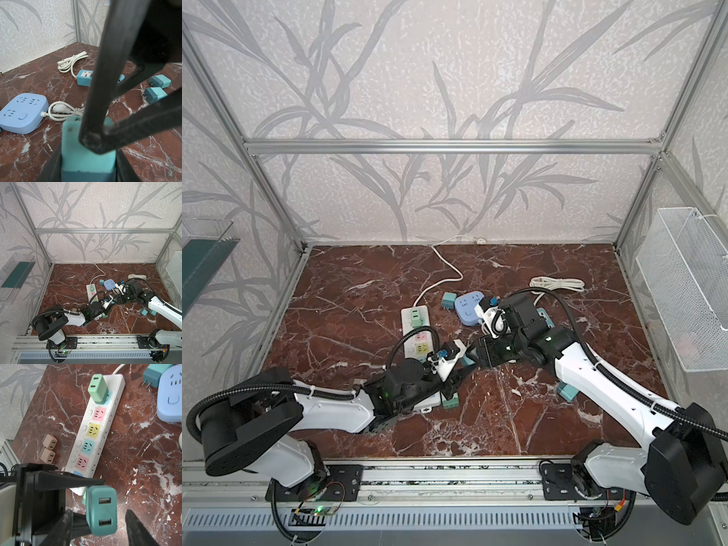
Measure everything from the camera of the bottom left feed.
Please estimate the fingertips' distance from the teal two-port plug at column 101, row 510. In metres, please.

About 0.006 metres.

